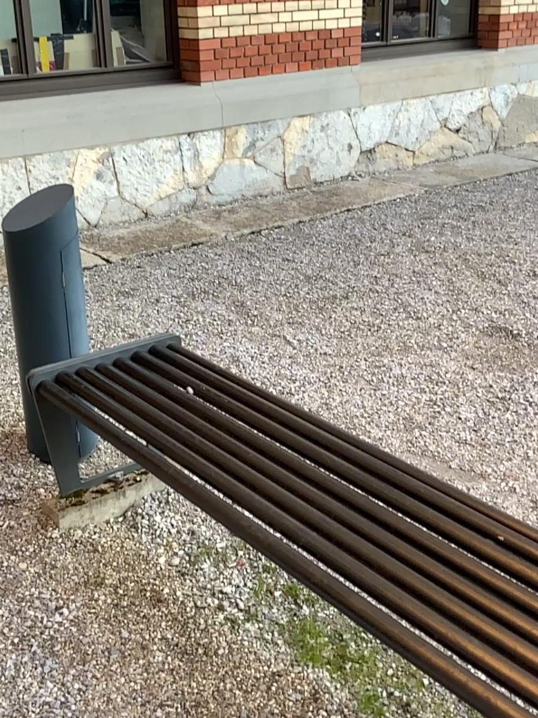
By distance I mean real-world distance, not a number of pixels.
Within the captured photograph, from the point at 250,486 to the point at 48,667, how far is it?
0.70m

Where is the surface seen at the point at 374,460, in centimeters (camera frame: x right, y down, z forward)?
(26, 25, 234)

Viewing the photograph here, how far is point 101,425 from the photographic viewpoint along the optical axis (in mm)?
2561

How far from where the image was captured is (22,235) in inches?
119

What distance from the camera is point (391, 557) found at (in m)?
1.97

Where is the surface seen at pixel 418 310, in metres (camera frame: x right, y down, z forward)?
(0.75, -0.24, 4.73)

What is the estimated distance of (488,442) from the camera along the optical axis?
348 cm

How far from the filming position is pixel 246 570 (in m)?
2.75

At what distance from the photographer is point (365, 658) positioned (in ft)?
7.83

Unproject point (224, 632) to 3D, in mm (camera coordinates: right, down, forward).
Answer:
(-118, 716, 2501)

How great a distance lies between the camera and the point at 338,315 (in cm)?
469

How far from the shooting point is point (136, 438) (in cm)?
248

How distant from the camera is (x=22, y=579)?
8.83 ft
